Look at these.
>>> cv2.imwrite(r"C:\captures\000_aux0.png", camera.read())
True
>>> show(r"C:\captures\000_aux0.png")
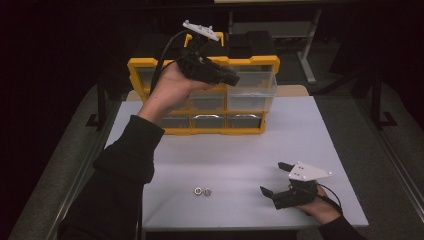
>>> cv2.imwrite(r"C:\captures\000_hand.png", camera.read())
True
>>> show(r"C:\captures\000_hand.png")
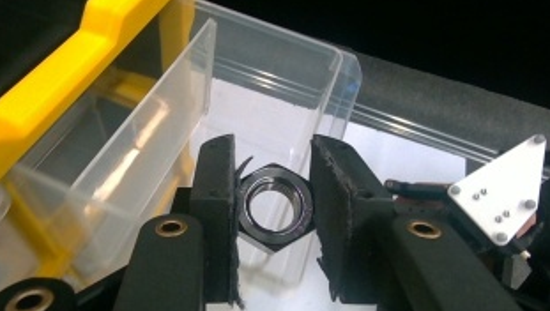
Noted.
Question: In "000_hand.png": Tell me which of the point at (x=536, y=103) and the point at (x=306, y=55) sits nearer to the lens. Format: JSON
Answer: {"estimate": "point at (x=306, y=55)"}

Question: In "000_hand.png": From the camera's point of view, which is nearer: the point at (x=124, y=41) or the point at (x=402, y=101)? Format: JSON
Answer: {"estimate": "point at (x=124, y=41)"}

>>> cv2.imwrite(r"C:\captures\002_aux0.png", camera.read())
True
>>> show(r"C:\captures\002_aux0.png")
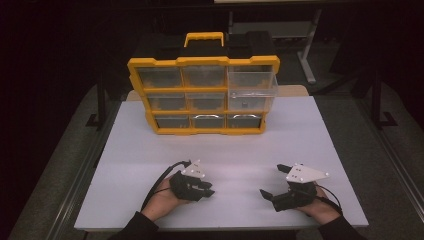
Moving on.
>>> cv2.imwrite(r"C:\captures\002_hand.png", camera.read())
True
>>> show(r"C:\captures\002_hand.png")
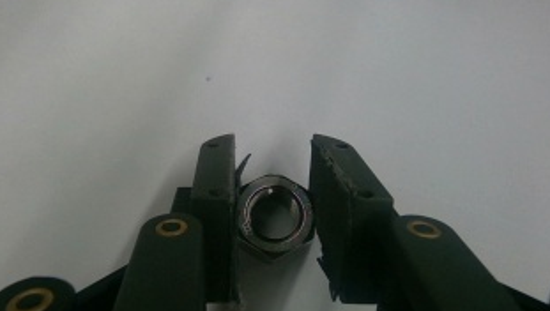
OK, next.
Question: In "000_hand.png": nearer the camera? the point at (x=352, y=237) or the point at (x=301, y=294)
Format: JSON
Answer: {"estimate": "point at (x=352, y=237)"}

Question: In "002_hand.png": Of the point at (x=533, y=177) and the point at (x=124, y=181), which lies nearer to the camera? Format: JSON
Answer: {"estimate": "point at (x=124, y=181)"}

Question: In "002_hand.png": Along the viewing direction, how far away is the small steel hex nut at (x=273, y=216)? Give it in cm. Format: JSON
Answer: {"estimate_cm": 9.4}

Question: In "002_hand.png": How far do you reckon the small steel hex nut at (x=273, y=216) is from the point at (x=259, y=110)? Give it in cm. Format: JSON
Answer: {"estimate_cm": 4.5}

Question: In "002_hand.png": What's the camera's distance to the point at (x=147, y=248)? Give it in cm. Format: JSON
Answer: {"estimate_cm": 6.2}

